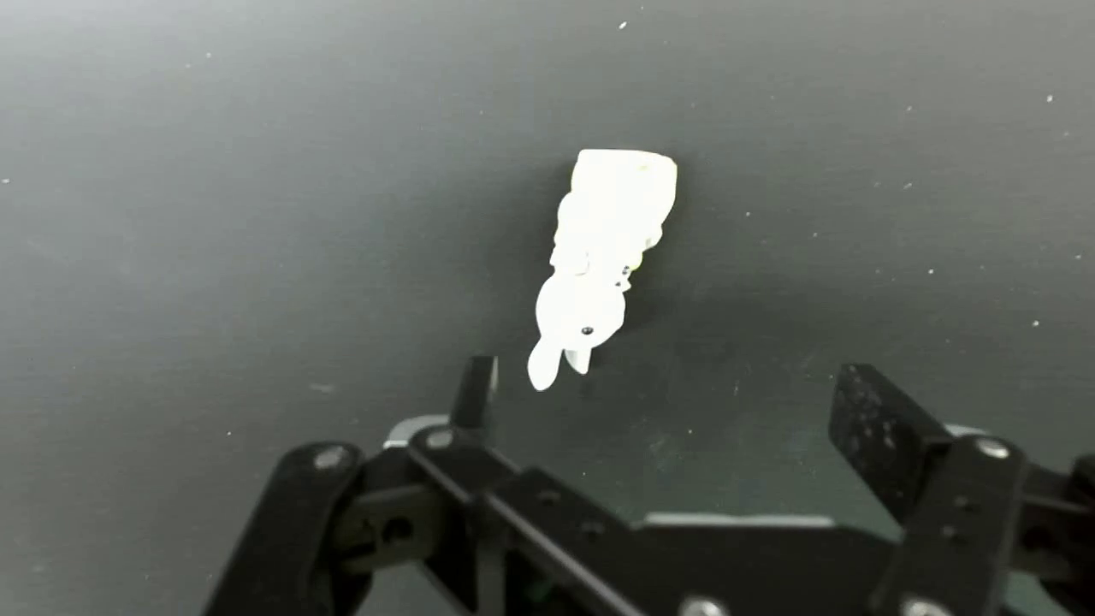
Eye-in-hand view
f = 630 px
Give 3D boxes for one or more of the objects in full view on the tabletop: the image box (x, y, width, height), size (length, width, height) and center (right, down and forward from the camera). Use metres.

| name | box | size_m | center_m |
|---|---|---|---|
| white rabbit figurine | [528, 150, 149, 241] | [0.091, 0.037, 0.036] | [0.016, -0.016, 0.239] |

